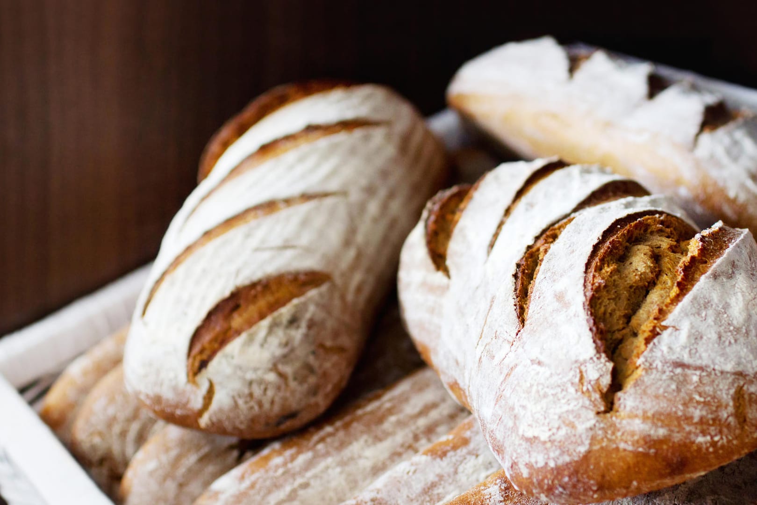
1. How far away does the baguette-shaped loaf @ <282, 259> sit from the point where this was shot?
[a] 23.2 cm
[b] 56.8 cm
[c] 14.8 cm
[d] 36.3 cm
b
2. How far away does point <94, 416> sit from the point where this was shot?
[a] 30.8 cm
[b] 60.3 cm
b
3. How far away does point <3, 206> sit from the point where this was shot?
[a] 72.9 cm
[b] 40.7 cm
a
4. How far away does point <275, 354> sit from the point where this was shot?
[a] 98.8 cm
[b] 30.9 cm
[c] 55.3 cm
c
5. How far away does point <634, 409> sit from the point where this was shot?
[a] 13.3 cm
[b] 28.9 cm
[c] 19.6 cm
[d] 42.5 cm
d
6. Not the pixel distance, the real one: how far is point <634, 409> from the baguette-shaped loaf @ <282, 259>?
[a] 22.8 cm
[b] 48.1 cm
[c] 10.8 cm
a
